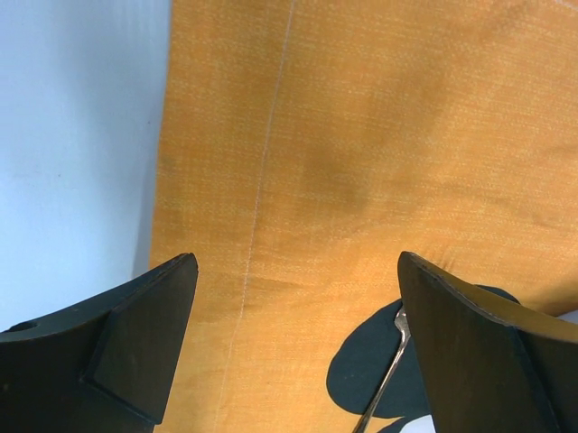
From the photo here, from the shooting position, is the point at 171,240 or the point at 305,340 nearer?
the point at 171,240

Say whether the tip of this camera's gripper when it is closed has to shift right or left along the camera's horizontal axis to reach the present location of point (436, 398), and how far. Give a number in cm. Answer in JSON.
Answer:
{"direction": "right", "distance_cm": 4.4}

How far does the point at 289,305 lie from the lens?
0.208 meters

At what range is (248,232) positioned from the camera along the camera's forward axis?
0.178m

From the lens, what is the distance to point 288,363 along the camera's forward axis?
237mm

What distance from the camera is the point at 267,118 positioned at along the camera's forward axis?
0.153 meters

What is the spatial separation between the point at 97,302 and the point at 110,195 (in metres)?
0.085

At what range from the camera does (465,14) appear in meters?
0.138

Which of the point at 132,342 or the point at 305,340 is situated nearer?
the point at 132,342

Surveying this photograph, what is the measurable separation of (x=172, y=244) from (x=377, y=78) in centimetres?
12.4

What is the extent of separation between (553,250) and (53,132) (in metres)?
0.272

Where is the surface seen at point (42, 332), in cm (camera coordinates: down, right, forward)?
(2.3, -4.9, 6.8)

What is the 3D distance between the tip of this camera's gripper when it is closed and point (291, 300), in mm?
65

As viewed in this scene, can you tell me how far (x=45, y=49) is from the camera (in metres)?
0.131

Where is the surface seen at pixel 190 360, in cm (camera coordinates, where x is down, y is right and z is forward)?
(9.1, -6.6, 22.3)

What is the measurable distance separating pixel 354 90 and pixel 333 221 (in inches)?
2.53

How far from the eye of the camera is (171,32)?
0.132 meters

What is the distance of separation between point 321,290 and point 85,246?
12.8cm

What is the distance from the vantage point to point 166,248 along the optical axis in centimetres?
17.7

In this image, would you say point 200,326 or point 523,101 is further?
point 200,326

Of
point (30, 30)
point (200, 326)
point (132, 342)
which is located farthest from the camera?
point (200, 326)

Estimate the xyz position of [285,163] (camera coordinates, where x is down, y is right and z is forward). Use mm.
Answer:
(-25, -4, 163)

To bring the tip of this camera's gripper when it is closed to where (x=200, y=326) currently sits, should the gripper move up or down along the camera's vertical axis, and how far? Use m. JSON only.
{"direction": "down", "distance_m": 0.045}

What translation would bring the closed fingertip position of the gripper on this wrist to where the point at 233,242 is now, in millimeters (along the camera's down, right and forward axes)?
(-6, -32, 31)

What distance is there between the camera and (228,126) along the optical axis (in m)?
0.153

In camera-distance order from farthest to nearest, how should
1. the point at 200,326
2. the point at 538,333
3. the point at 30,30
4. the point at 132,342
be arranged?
the point at 200,326
the point at 30,30
the point at 132,342
the point at 538,333

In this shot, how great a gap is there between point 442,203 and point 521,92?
0.061 meters
